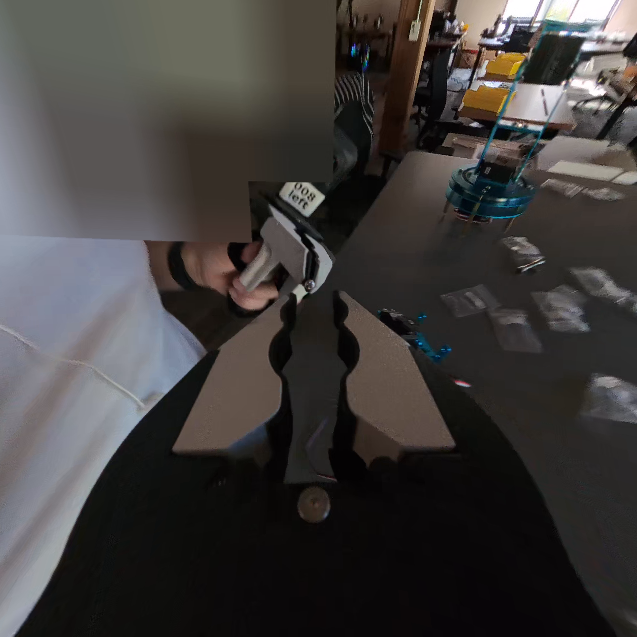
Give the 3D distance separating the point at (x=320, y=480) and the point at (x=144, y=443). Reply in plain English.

About 189 mm apart.

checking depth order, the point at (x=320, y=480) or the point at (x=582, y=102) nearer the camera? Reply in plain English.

The point at (x=320, y=480), by the look of it.

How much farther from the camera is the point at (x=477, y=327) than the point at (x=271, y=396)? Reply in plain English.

Something like 241 mm.

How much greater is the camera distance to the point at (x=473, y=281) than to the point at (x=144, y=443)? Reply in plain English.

305 mm, approximately.

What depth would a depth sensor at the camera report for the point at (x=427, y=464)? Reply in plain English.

Around 60 mm.

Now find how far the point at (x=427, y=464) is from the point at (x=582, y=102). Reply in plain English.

Looks like 6785 mm.

